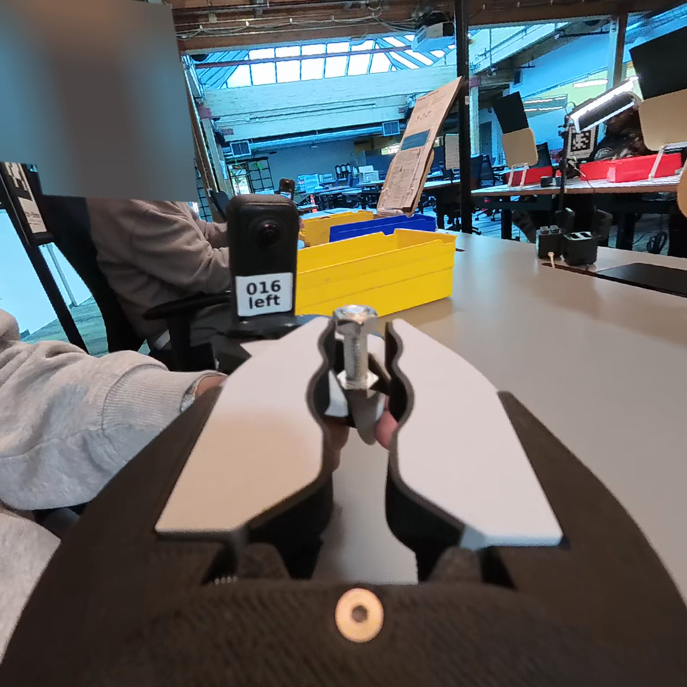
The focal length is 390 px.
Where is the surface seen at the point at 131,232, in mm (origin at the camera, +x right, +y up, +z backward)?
(-484, 254, -924)

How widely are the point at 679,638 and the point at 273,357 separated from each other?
93mm

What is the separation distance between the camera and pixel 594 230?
72.7 centimetres

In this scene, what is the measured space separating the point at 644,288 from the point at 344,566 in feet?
1.958

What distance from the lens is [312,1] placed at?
4.888 m

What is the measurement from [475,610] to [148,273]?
107.7 centimetres

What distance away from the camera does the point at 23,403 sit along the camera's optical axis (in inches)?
12.65

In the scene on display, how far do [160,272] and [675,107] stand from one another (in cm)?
214.7

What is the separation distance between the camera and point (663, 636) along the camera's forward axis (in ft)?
0.165

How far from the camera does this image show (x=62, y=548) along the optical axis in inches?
2.48

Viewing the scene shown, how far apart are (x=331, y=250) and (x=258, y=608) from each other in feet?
2.430

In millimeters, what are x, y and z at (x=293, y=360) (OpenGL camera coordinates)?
(-13, -4, -106)

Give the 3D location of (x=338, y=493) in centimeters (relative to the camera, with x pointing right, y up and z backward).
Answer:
(-0.3, -11.1, -29.0)

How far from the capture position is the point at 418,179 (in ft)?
4.271

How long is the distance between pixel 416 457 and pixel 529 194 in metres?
2.812

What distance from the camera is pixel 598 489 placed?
0.230 feet

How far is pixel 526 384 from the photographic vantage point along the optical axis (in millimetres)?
382

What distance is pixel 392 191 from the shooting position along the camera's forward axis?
1.467 metres
